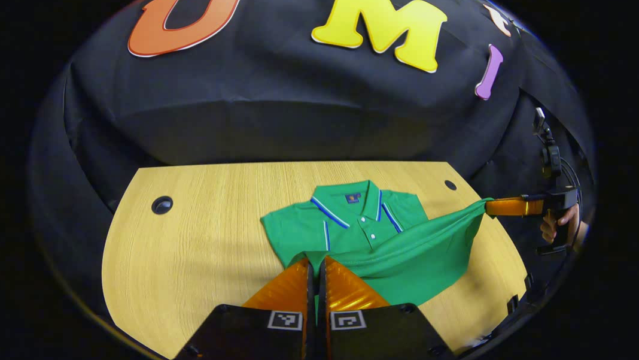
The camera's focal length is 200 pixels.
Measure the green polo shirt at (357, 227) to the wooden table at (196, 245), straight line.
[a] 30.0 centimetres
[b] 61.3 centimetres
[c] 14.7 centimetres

a

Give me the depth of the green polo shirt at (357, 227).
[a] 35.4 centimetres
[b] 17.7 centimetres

a

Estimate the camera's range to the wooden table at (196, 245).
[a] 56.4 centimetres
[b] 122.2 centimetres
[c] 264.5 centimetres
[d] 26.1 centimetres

d

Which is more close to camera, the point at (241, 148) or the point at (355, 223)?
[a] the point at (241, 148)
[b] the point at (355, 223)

b

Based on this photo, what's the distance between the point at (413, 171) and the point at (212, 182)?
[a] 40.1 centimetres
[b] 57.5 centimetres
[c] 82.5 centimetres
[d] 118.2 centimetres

b

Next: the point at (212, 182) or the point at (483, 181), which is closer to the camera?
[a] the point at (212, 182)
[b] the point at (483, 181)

a

